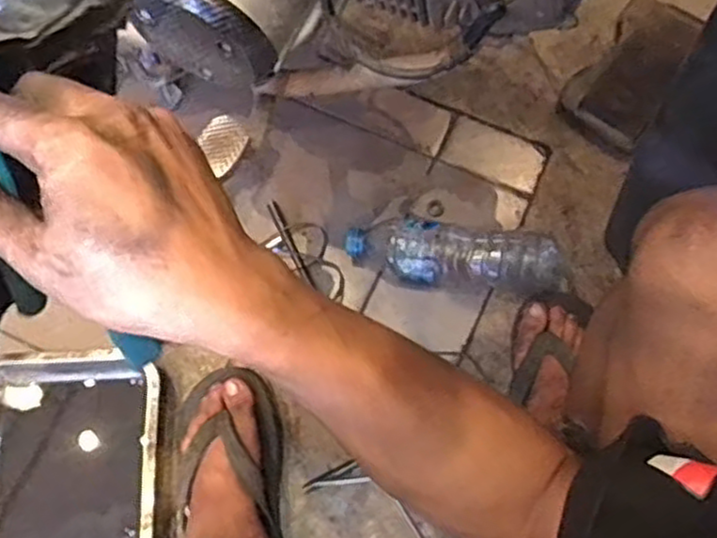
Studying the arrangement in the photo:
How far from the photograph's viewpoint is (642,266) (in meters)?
0.353

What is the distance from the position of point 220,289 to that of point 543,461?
20.9 cm

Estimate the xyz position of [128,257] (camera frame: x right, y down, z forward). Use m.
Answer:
(-0.085, -0.004, 0.274)

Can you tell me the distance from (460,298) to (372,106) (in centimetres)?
26.9

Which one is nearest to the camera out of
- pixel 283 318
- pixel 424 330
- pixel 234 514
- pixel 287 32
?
pixel 283 318

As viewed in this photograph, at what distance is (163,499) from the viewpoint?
775 millimetres

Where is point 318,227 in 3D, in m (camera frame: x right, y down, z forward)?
(-0.048, -0.050, 0.869)

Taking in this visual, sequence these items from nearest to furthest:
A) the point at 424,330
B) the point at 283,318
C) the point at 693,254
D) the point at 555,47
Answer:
1. the point at 283,318
2. the point at 693,254
3. the point at 424,330
4. the point at 555,47

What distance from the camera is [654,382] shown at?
35.9 cm

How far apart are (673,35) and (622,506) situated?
0.707 metres

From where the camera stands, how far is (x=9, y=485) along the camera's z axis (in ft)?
2.759

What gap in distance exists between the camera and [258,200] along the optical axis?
2.913 feet

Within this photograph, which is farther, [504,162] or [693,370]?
[504,162]

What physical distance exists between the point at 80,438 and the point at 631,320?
696 millimetres

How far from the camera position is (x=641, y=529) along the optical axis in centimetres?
33.8

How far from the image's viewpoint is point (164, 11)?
564 millimetres

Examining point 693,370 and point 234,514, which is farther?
point 234,514

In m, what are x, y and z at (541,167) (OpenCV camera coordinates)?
(0.224, -0.124, 0.876)

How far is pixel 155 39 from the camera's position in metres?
0.604

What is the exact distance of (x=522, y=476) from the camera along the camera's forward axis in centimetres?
38.1

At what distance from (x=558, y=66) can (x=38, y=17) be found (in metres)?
0.712

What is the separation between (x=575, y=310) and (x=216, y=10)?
493mm
